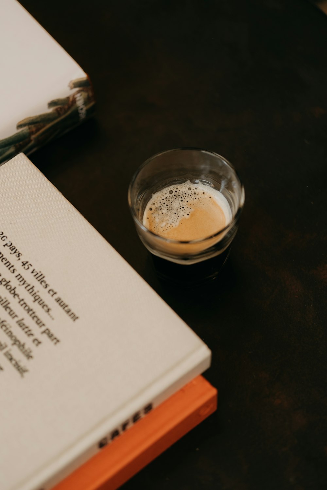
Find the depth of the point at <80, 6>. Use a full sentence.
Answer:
The distance between the lens and the point at <80, 6> is 56.0 cm.
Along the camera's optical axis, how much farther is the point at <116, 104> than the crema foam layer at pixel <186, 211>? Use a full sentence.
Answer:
Seen from the camera, the point at <116, 104> lies further off than the crema foam layer at pixel <186, 211> by about 8.1 cm.
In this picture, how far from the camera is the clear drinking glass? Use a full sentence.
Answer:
The camera sees the clear drinking glass at a depth of 39.8 cm.
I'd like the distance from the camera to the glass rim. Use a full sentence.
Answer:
The glass rim lies at roughly 38.1 cm from the camera.
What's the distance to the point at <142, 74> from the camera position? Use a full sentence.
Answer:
The distance from the camera to the point at <142, 74> is 52.8 cm.
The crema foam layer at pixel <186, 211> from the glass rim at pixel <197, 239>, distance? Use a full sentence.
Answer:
The distance separating the crema foam layer at pixel <186, 211> and the glass rim at pixel <197, 239> is roughly 5.6 cm.
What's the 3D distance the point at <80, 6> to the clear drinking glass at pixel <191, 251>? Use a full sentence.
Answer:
The actual distance between the point at <80, 6> and the clear drinking glass at pixel <191, 251> is close to 26.4 cm.
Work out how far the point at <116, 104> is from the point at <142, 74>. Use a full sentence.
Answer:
As the crow flies, the point at <116, 104> to the point at <142, 74> is 3.4 cm.
